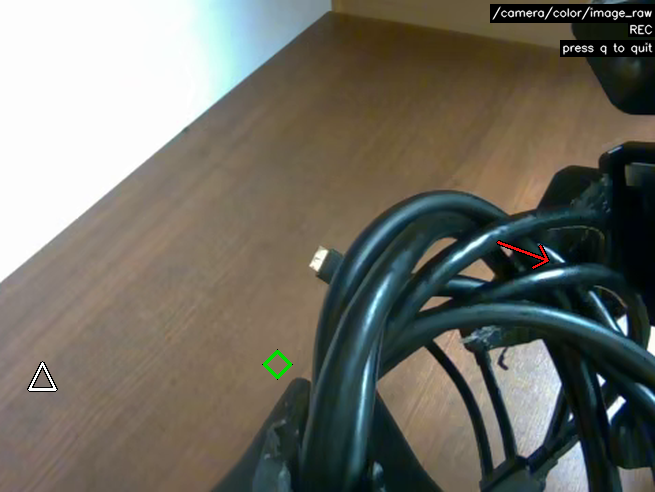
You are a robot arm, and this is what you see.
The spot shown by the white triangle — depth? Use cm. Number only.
45.2
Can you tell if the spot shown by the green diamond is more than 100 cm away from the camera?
Nope.
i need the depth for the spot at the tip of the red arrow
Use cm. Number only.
10.7
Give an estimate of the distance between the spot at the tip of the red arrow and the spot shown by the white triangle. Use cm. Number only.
50.2
